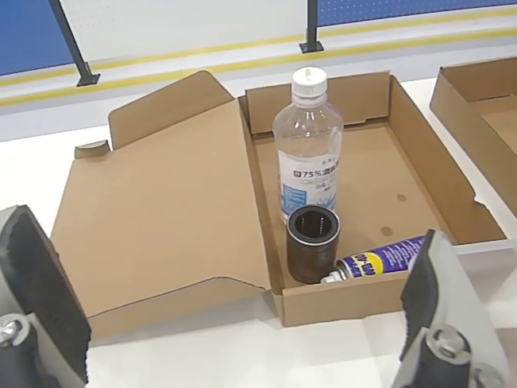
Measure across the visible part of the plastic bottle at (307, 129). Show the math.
Real span ≈ 13.4 cm
Endpoints: (302, 68), (315, 203)
Apparent span = √((315 - 302)² + (203 - 68)²) = 136 px
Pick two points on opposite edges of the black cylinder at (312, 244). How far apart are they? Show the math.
Real span ≈ 4.6 cm
Endpoints: (287, 244), (337, 244)
Apparent span = 337 - 287 = 50 px
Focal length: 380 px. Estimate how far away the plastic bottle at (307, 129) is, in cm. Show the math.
Depth = focal length · real span / apparent span = 380 · 13.4 / 136 = 37.4 cm
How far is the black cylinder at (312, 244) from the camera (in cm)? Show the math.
Depth = focal length · real span / apparent span = 380 · 4.6 / 50 = 35.0 cm
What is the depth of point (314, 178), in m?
0.371
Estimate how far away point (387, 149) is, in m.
0.515
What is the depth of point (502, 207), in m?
0.430
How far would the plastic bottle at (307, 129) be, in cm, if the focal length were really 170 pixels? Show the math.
Depth = focal length · real span / apparent span = 170 · 13.4 / 136 = 16.8 cm
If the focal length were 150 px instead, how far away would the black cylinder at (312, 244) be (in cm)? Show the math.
Depth = focal length · real span / apparent span = 150 · 4.6 / 50 = 13.8 cm
